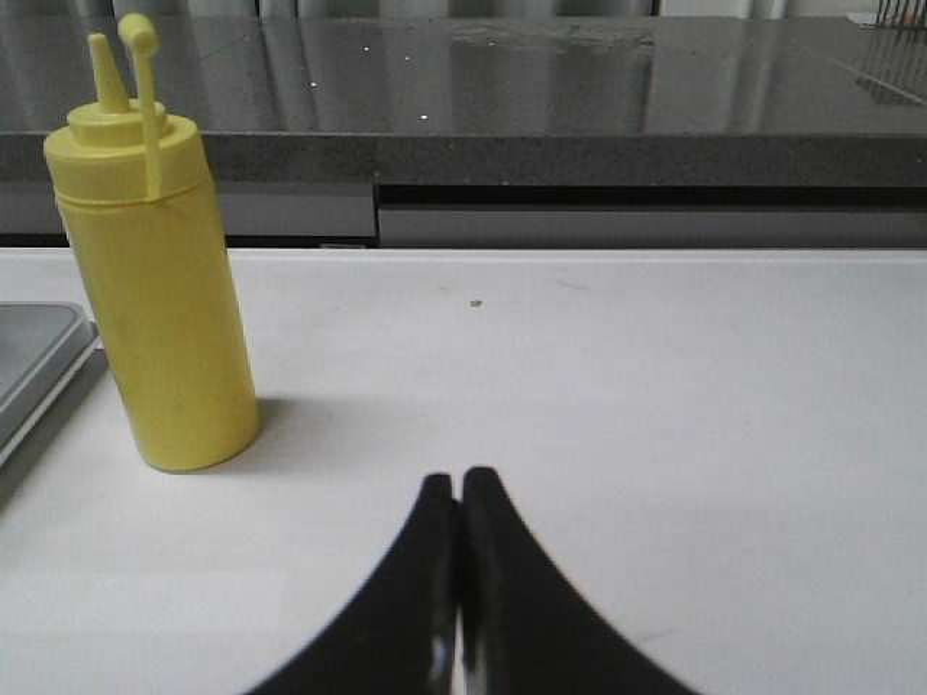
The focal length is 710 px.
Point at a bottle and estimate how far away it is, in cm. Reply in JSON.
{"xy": [126, 159], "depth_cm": 27.9}
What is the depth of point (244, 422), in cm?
36.8
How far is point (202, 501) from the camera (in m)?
0.34
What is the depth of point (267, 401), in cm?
41.1
